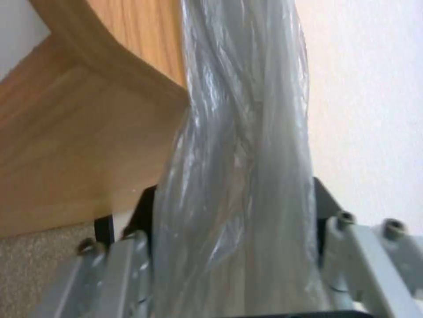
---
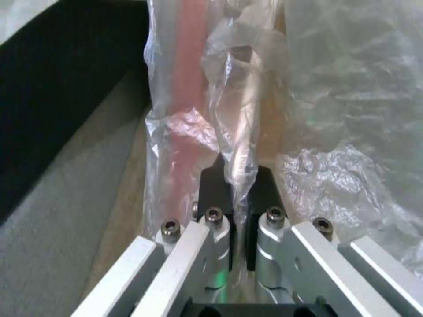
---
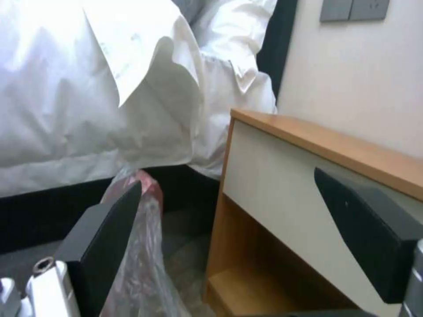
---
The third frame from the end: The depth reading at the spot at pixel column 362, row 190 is 12in.
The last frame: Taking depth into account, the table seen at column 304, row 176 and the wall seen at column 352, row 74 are 15in apart.
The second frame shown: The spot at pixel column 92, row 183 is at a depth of 16in.
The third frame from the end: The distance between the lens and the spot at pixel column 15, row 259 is 15in.
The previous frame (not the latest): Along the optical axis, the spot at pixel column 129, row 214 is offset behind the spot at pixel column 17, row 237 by 8in.
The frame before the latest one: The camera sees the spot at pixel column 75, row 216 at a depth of 14in.
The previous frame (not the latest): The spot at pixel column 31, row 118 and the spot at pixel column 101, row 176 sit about 7in from each other.
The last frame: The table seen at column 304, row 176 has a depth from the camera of 15in.
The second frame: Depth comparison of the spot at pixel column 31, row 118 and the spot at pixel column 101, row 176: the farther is the spot at pixel column 101, row 176.
